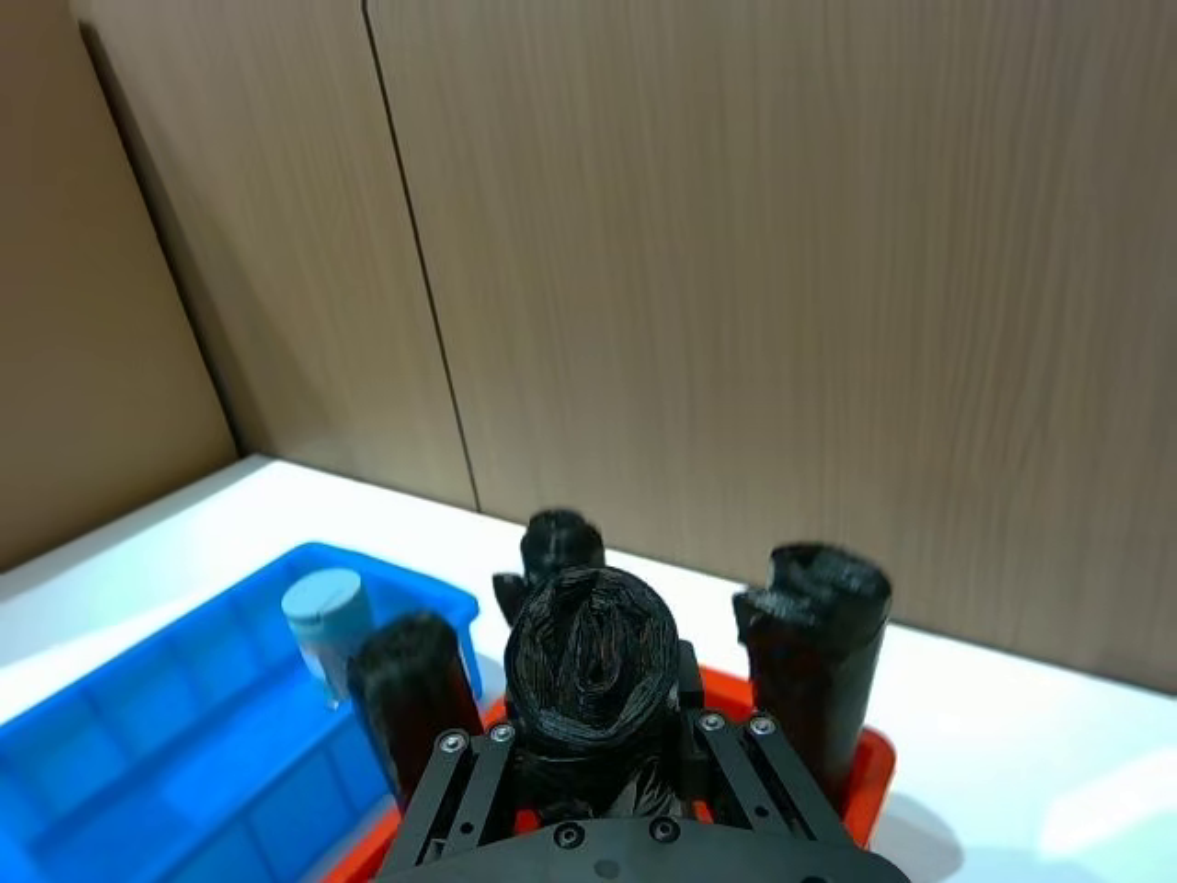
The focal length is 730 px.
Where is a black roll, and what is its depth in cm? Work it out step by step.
Position in the image: (811, 630)
Opposite edges: (749, 657), (870, 685)
Span in pixels = √((870 − 749)² + (685 − 657)²) = 124 px
Real span ≈ 4.6 cm
Depth = focal length × real span / span in pixels = 730 × 4.6 / 124 = 27.1 cm
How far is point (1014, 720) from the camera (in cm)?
40.3
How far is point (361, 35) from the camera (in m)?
0.527
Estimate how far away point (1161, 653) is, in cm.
39.9
